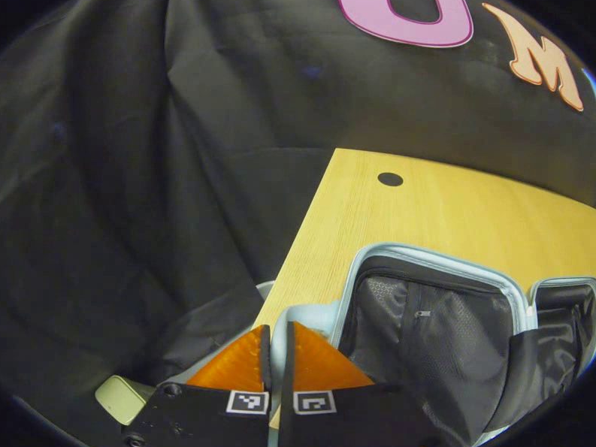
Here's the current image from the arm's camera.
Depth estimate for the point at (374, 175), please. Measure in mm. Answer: Approximately 469 mm.
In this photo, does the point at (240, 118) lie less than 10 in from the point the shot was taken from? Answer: Nope.
